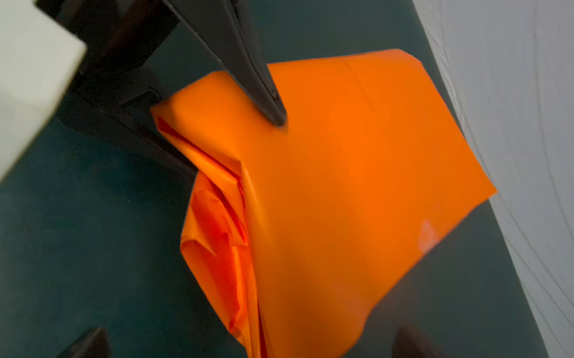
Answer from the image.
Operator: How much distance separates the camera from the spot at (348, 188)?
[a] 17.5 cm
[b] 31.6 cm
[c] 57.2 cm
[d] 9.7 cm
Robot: a
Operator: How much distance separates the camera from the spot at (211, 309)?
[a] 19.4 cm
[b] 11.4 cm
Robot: a
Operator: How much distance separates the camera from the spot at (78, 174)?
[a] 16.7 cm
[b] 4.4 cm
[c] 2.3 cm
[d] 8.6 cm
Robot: a
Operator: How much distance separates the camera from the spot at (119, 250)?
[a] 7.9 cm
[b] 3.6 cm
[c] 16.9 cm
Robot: c
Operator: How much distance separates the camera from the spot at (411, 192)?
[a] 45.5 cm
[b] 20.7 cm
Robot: b
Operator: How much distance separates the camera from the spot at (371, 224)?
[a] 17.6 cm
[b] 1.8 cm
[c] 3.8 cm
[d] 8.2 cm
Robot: a
